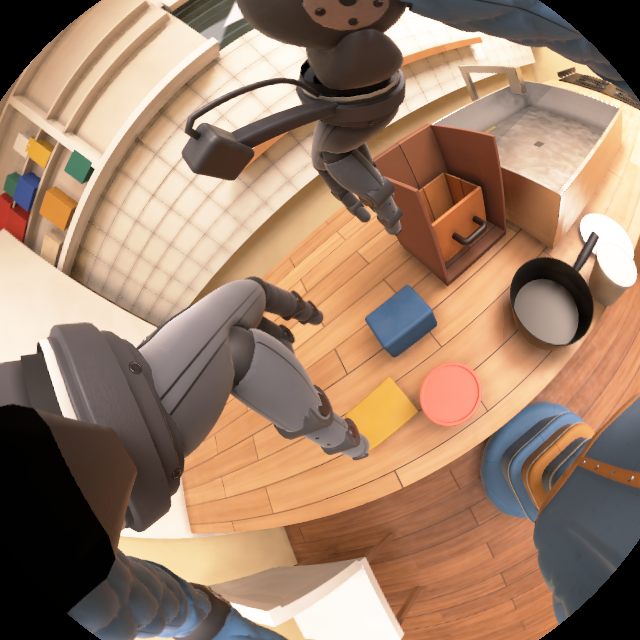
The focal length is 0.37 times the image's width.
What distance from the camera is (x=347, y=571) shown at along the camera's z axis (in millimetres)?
497

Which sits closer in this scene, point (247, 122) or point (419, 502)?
point (247, 122)

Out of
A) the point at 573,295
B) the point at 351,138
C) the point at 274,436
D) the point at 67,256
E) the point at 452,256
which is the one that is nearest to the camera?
the point at 351,138

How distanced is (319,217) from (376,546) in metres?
1.980

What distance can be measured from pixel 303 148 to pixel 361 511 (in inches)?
82.28

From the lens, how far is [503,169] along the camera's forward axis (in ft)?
1.011

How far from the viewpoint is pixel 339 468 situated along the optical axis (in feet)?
1.399

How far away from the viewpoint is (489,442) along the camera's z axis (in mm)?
780

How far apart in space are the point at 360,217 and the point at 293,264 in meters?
0.637

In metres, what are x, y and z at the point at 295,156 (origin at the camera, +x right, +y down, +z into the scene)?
(-0.131, -0.874, 1.034)

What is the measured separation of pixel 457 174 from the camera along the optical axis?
414 millimetres

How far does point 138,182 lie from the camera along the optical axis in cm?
80.2

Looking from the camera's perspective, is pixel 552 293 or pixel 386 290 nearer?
pixel 552 293

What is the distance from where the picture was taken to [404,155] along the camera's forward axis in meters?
0.391

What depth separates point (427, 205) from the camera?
18.93 inches

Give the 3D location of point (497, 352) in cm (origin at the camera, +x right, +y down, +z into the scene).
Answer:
(33.1, 6.1, 34.6)

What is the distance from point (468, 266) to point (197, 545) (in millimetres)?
1717

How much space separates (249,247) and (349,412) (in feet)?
4.362

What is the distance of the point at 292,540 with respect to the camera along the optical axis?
1.152 metres

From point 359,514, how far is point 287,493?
1009 mm

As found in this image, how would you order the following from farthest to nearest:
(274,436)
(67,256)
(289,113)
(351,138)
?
(67,256), (274,436), (351,138), (289,113)

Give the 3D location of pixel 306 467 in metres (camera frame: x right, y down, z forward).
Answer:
(-0.031, 0.343, 0.469)

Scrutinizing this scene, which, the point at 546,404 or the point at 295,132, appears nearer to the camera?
the point at 546,404
